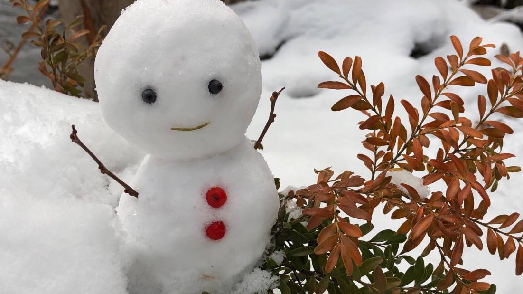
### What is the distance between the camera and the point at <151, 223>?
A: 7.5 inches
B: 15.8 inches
B

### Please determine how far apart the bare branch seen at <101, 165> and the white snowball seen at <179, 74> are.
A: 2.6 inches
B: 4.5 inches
A

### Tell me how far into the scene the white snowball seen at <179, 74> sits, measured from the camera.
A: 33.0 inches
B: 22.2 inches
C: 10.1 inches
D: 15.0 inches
D

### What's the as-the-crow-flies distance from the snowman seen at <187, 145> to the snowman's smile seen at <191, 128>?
0.6 inches

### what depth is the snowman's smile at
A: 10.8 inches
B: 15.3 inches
B

